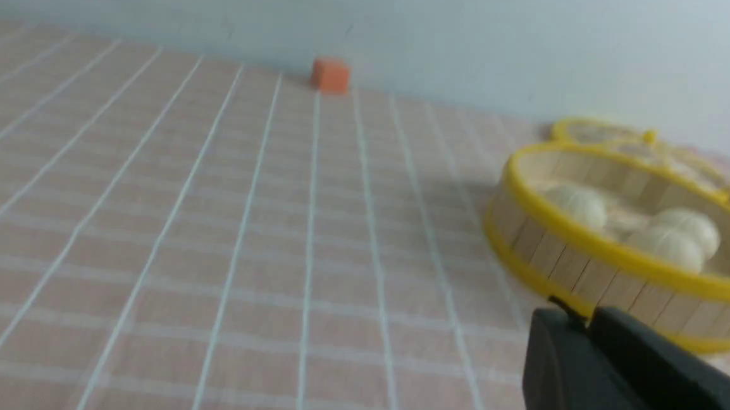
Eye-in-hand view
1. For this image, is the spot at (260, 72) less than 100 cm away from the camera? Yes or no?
yes
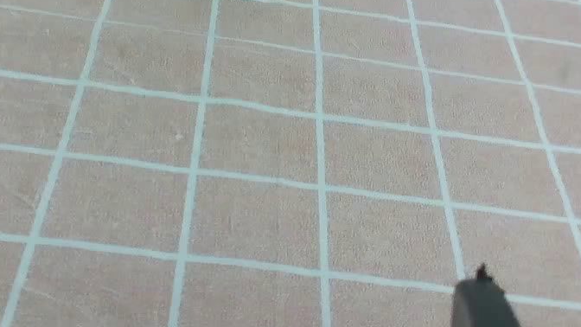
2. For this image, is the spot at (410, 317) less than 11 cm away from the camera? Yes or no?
no
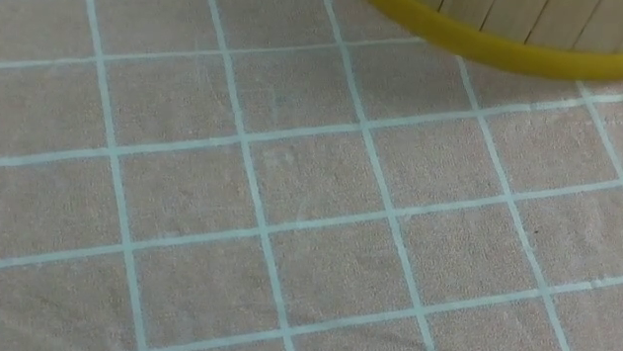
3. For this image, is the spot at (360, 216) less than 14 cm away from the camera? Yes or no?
no
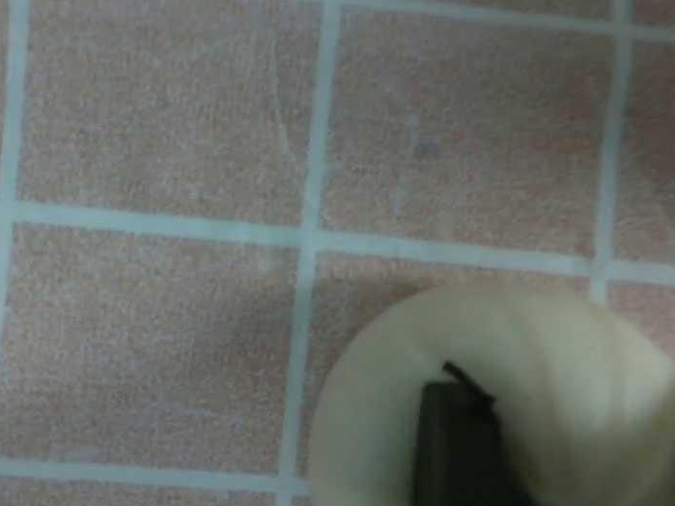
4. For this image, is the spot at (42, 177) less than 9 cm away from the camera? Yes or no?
no
